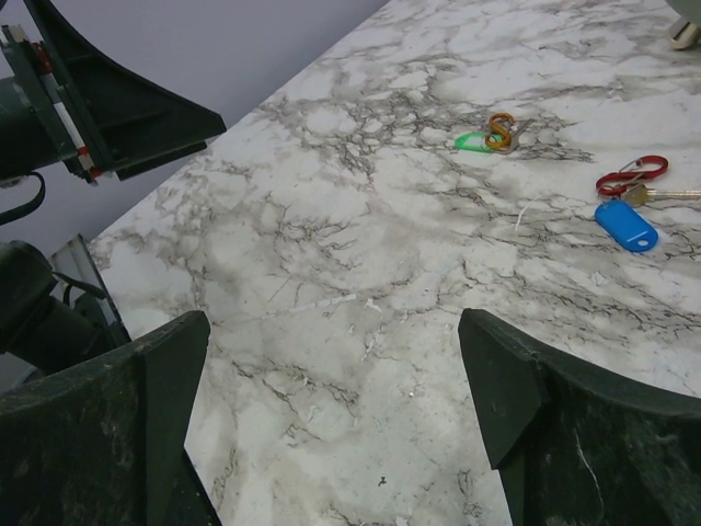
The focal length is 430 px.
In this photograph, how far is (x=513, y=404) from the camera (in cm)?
10.4

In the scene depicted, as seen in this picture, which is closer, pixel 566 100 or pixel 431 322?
pixel 431 322

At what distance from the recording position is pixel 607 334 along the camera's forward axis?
9.85 inches

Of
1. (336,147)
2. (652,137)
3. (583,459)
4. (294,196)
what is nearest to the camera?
(583,459)

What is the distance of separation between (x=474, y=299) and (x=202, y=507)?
0.758ft

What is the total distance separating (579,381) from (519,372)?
18 mm

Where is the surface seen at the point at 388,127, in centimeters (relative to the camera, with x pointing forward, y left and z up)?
(50.1, -4.2, 16.0)

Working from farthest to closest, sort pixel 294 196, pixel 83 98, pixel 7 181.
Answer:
1. pixel 294 196
2. pixel 7 181
3. pixel 83 98

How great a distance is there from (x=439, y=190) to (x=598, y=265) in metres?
0.155

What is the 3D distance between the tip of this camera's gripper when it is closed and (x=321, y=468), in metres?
0.163

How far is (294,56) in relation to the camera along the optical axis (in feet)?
2.516

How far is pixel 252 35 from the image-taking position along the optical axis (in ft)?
2.336

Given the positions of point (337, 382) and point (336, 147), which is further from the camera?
point (336, 147)

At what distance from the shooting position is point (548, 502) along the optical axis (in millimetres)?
87

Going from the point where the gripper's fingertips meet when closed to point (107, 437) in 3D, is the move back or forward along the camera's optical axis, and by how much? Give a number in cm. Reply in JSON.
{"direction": "back", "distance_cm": 6.3}

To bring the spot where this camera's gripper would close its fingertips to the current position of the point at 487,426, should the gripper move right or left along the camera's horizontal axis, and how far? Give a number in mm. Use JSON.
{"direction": "right", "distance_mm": 45}

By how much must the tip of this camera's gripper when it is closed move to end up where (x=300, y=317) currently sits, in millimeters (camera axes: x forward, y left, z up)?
(213, 37, -25)

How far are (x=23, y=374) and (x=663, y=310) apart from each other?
604 millimetres

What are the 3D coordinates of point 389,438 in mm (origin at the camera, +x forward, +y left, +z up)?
(264, -23, -107)

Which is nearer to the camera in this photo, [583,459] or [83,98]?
[583,459]

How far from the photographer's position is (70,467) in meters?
0.075

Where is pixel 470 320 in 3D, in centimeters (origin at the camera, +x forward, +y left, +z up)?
(13.9, -3.8, -1.8)

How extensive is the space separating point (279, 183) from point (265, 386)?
271 mm

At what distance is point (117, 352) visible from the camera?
10.4 cm

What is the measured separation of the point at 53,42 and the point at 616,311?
35.6cm

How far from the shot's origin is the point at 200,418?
335 mm

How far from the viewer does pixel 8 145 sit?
25.6 centimetres
